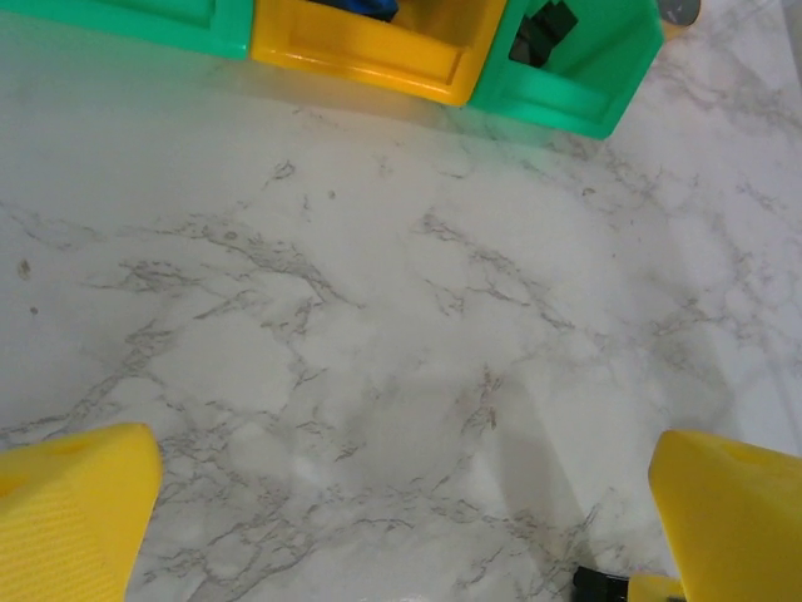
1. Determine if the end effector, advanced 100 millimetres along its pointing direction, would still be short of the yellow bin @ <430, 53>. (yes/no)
yes
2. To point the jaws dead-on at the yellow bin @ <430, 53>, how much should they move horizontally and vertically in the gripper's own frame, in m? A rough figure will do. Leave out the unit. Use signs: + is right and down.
[0.01, -0.06]
